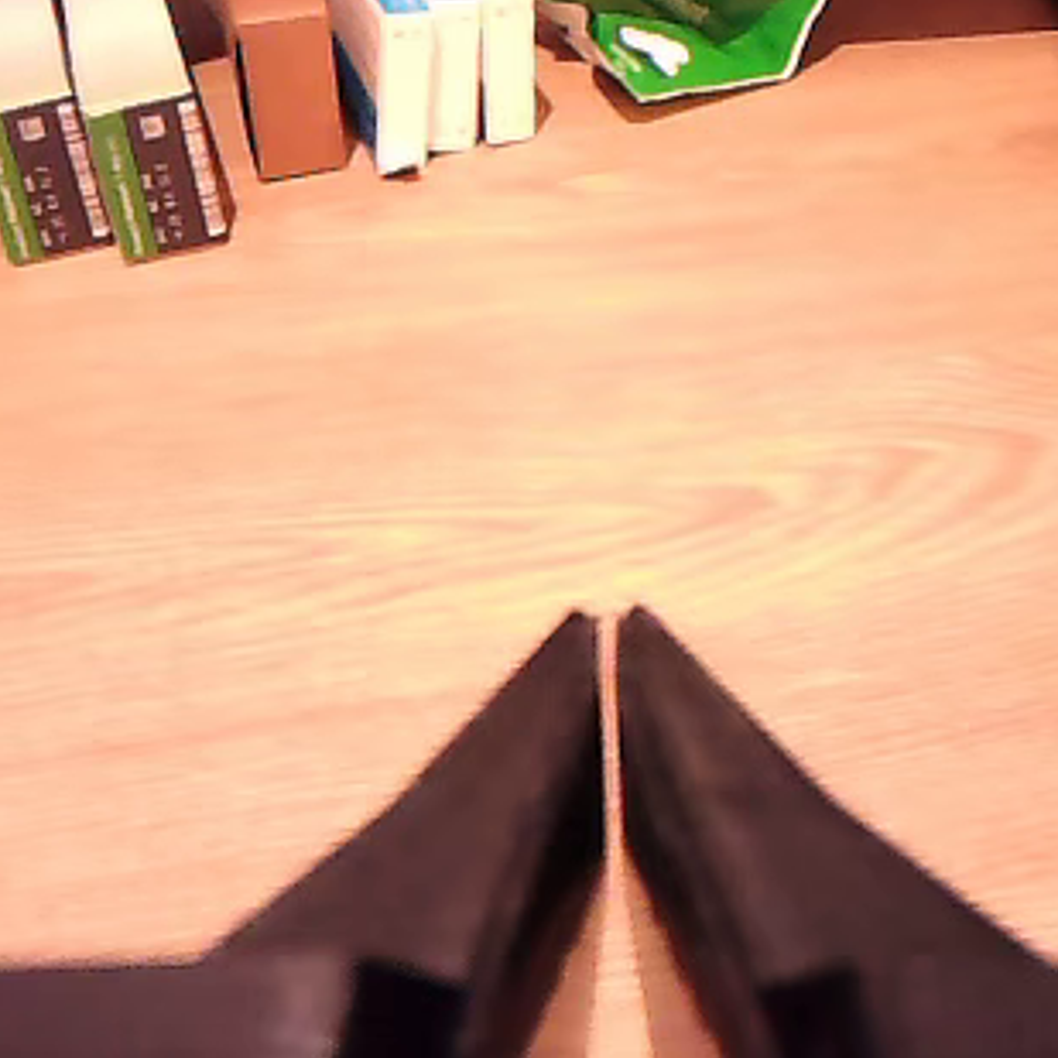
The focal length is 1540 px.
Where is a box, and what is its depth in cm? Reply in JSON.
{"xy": [275, 5], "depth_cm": 48.4}
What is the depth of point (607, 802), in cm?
12.1
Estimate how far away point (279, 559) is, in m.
0.339
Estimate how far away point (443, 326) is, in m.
0.417
